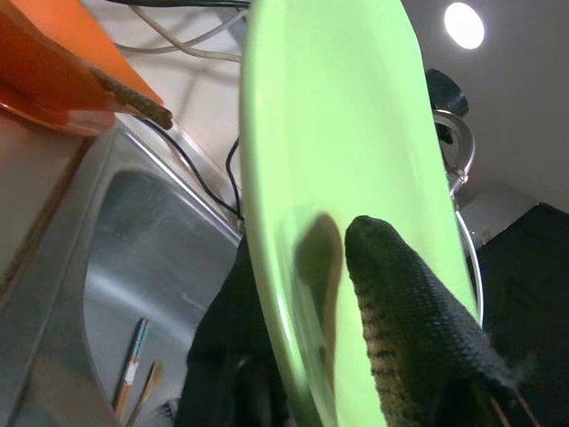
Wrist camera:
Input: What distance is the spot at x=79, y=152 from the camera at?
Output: About 29.2 cm.
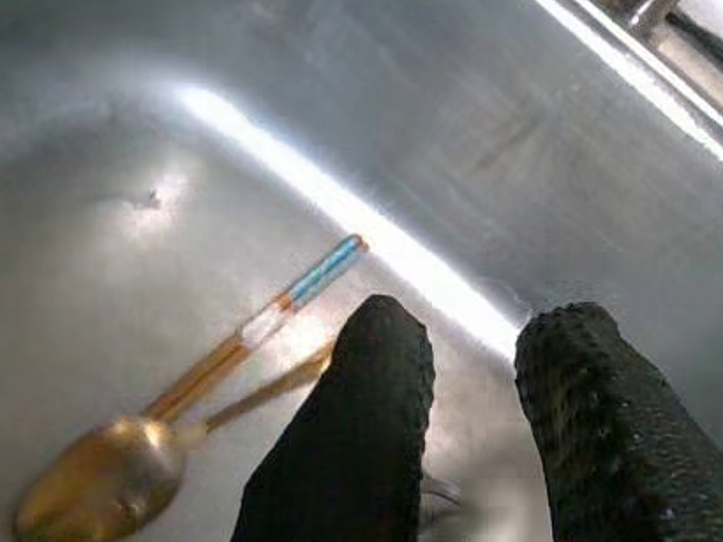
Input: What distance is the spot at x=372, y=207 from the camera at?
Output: About 40.2 cm.
